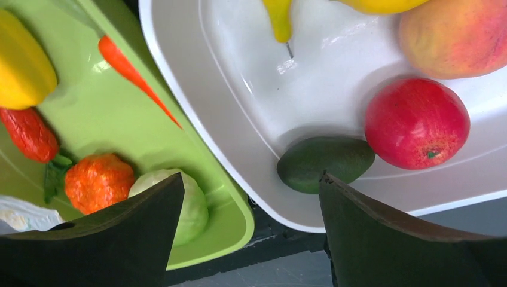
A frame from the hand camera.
**which way from the peach @ (453, 31) are the jaws in the image, right or left?**
left

**Would the red apple @ (418, 119) require a move to the left to line up with the stationary gripper?**
yes

**To reach the peach @ (453, 31) in this image, which way should the red apple @ (418, 119) go vertically?**
up

